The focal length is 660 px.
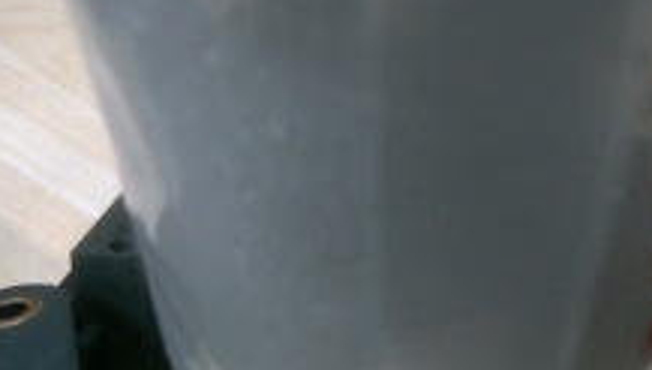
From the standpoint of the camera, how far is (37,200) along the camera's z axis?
0.658 feet

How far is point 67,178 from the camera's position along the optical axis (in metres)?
0.206

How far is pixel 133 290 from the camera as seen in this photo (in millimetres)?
71

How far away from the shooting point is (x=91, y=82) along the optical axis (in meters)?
0.246

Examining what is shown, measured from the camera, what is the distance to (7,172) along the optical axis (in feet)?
0.698

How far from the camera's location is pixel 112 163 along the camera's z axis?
210 mm

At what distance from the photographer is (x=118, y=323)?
0.072 metres

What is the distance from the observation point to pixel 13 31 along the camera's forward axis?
0.942ft

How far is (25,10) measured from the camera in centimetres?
30.2
